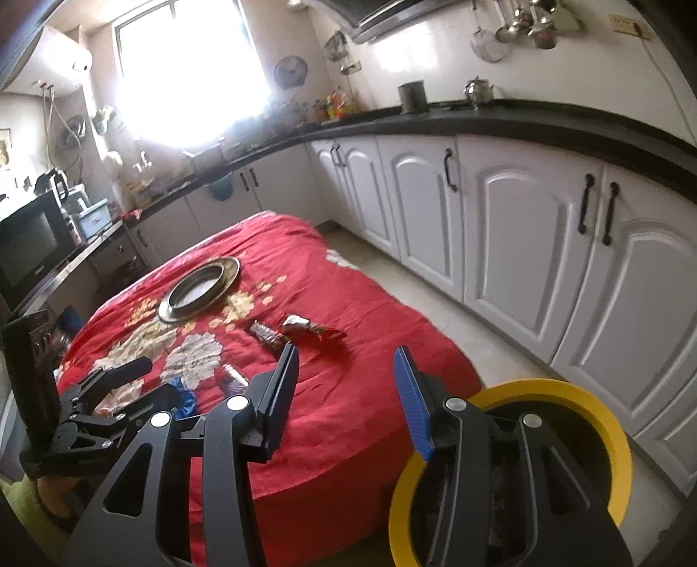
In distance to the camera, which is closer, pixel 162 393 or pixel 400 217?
pixel 162 393

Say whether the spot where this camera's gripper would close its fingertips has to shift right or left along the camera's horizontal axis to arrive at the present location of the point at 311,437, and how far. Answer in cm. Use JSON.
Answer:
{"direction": "left", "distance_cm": 3.3}

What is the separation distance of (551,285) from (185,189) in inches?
71.03

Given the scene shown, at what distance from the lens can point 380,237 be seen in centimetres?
131.4

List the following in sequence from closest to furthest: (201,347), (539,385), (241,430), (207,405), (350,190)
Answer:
1. (241,430)
2. (539,385)
3. (207,405)
4. (201,347)
5. (350,190)

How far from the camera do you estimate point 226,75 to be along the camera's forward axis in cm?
145.5

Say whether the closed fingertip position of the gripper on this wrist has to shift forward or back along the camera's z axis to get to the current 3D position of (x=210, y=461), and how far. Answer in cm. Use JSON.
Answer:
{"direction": "back", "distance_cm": 7.9}

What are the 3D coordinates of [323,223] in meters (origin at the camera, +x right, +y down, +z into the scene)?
(-0.165, -0.448, 1.858)

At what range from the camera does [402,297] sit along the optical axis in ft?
3.822

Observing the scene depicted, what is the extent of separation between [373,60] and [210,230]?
154.8 cm

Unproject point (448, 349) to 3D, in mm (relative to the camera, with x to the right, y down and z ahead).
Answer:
(106, 65, 260)

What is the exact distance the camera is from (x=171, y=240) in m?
1.426

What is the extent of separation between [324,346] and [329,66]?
2.370m

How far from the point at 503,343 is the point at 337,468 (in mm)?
850

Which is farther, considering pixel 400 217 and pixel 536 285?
pixel 400 217

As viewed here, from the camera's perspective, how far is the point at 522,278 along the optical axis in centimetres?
60.5

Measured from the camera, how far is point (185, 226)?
4.702 feet

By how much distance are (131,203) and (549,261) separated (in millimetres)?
2433

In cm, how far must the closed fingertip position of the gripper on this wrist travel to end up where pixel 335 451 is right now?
12.5

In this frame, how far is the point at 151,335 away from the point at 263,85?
6.979 ft

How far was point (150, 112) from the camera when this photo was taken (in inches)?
51.70

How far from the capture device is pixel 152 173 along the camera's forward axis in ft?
4.701

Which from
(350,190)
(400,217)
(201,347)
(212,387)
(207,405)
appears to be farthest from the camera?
(350,190)

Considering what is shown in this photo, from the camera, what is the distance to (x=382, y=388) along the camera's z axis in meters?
0.237

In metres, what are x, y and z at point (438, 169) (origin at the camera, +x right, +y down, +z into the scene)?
(0.272, -0.347, 0.704)

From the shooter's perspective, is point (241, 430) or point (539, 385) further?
point (539, 385)

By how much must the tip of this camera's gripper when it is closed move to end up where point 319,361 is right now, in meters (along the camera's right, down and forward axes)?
(-0.030, 0.044, 0.151)
